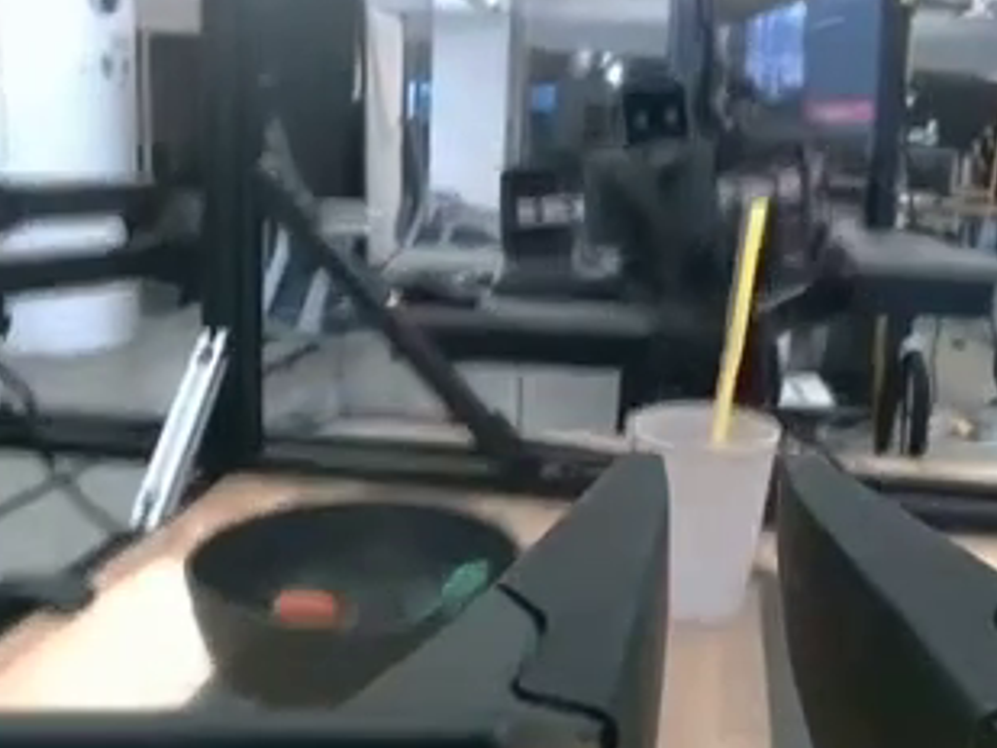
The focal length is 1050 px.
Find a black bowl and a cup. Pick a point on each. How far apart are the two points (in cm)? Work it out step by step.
Black bowl: at (375, 552), depth ≈ 54.1 cm
Cup: at (721, 475), depth ≈ 56.5 cm
Difference in the image plane ≈ 18.5 cm
Depth difference = 56.5 − 54.1 = 2.4 cm
Total distance = √(difference in the image plane² + depth difference²) = √(18.5² + 2.4²) = 18.7 cm
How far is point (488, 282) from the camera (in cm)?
128.5
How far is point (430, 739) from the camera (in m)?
0.034
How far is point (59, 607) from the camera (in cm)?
56.3
